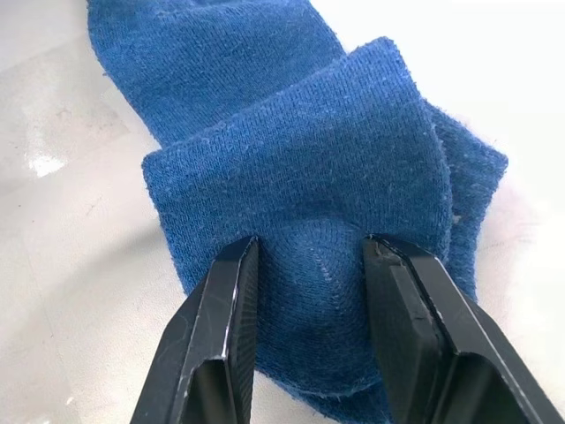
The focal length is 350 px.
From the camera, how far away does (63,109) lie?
0.14 metres

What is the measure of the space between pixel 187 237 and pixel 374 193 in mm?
52

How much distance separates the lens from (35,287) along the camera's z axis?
0.12 metres

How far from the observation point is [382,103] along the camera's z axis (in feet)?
0.28

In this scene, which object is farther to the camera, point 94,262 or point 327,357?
point 94,262

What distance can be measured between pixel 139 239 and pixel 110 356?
38 mm

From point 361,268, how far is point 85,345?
0.09 m

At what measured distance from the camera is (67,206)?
0.13 metres

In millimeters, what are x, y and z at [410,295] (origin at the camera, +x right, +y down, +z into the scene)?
(25, 16, 66)

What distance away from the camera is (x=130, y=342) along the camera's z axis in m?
0.11

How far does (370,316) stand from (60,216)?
111 millimetres

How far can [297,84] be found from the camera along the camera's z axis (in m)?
0.09

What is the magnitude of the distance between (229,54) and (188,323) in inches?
3.37

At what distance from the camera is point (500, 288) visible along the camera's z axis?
10.3 cm

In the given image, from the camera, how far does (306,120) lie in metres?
0.09

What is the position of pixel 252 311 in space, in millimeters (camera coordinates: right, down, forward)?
(-6, 22, 79)

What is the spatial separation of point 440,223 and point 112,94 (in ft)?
0.43

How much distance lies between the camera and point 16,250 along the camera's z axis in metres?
0.12

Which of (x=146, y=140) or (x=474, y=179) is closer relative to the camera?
(x=474, y=179)

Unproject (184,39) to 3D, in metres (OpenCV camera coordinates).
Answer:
(-0.030, -0.056, 0.112)
